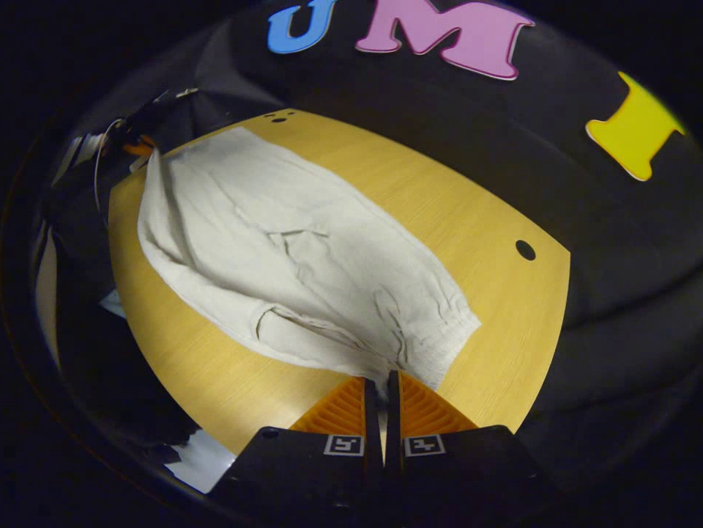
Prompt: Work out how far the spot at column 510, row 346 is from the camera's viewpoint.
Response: I'd say 0.25 m.

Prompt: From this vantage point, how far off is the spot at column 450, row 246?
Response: The camera is 0.36 m from the spot at column 450, row 246.

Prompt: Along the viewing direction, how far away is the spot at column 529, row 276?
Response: That's 0.33 m.

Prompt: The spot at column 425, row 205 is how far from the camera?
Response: 0.41 m from the camera.

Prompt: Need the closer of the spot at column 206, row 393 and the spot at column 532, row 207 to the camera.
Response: The nearer one is the spot at column 206, row 393.

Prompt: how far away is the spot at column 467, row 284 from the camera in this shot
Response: About 0.31 m.

